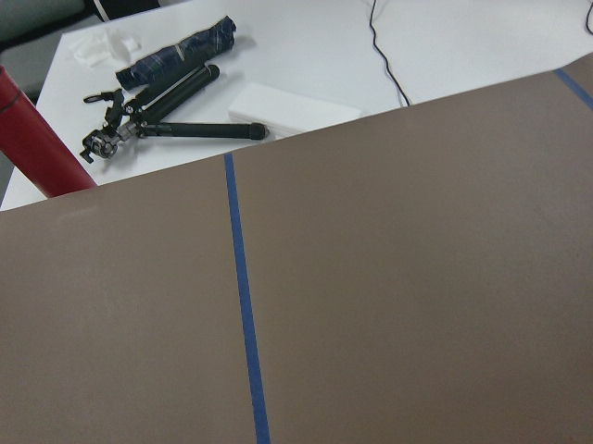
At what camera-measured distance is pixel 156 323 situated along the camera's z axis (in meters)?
0.394

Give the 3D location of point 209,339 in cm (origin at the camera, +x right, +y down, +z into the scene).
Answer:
(-7.6, 10.1, 37.6)

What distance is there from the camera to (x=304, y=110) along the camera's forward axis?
26.00 inches

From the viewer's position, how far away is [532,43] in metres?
0.703

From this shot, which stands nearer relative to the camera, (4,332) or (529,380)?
(529,380)

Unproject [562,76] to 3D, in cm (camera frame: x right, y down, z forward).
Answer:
(30.6, -17.1, 49.3)

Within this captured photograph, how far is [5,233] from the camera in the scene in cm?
49.8

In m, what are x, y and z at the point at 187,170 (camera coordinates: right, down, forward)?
(-0.129, -0.063, 0.507)

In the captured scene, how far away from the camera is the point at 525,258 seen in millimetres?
369

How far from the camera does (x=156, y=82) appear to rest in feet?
2.367

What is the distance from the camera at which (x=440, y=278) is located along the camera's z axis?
1.220 ft

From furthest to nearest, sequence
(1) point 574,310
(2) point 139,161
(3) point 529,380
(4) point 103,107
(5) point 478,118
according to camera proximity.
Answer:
(4) point 103,107 > (2) point 139,161 > (5) point 478,118 > (1) point 574,310 > (3) point 529,380

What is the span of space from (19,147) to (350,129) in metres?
0.397

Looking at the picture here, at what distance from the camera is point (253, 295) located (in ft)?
1.291

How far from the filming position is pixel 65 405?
1.189ft

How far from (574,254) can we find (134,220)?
42.9 centimetres

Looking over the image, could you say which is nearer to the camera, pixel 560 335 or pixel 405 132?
pixel 560 335

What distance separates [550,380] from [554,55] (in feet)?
1.886

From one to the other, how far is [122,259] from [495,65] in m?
0.625

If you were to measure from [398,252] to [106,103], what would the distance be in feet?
2.185

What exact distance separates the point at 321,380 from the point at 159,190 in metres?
0.288

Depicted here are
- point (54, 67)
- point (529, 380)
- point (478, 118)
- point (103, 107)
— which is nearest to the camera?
point (529, 380)
